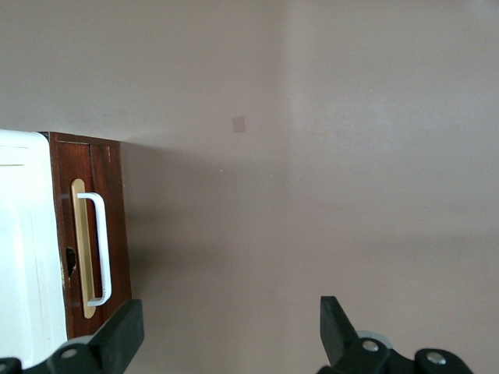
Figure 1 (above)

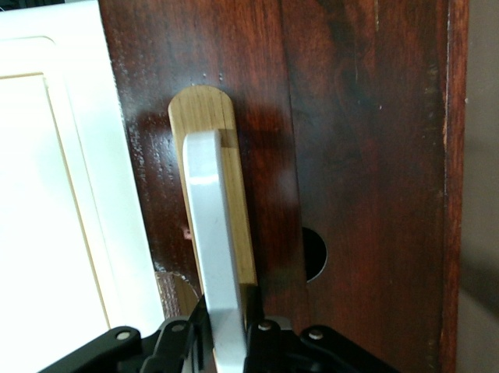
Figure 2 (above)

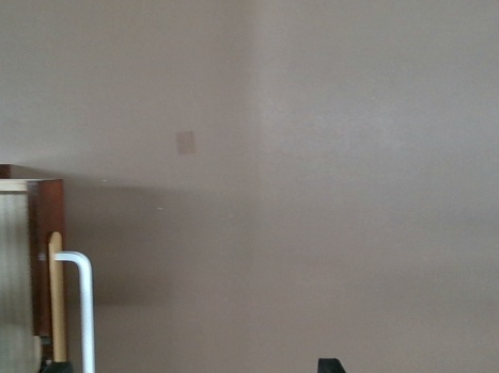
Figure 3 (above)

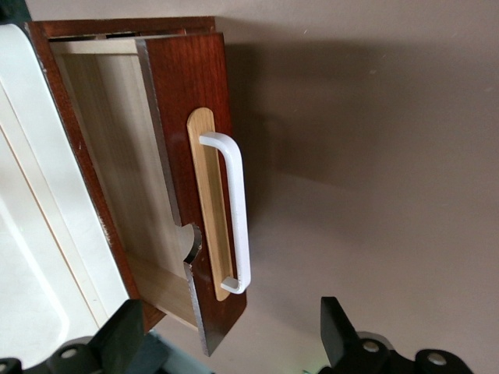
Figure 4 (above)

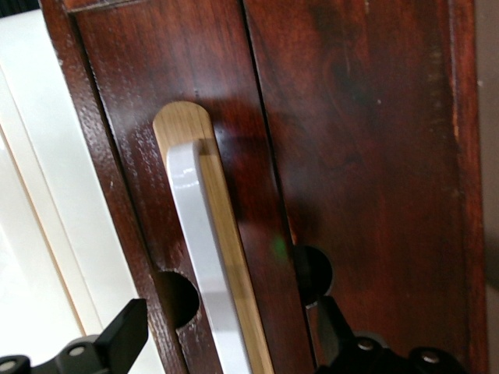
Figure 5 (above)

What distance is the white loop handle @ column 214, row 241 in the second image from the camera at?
Approx. 0.123 m
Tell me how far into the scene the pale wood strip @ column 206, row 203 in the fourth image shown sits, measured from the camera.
Approx. 0.267 m
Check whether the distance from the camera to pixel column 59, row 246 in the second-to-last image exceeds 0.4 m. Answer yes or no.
No
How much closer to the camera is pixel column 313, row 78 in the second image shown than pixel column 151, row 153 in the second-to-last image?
0.162 m
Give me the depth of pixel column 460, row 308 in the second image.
Approx. 0.212 m
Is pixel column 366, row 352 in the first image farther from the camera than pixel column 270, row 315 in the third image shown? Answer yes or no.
No
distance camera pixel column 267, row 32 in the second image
Approx. 0.154 m
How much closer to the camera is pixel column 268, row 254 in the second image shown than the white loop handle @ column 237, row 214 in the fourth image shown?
0.102 m
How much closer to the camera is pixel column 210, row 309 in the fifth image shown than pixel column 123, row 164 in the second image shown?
0.040 m
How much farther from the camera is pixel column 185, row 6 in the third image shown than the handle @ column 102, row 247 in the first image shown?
0.103 m
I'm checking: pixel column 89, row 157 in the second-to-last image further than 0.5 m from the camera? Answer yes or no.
No
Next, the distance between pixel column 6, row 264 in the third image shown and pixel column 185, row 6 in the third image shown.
Approx. 0.379 m
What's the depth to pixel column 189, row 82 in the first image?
Approx. 0.569 m
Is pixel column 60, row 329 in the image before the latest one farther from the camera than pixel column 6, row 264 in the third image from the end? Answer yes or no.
No
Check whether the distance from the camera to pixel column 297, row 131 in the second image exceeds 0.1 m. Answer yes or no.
Yes
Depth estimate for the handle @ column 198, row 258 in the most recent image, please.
Approx. 0.142 m
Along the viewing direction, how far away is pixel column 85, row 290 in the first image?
Approx. 0.440 m
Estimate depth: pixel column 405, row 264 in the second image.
Approx. 0.205 m
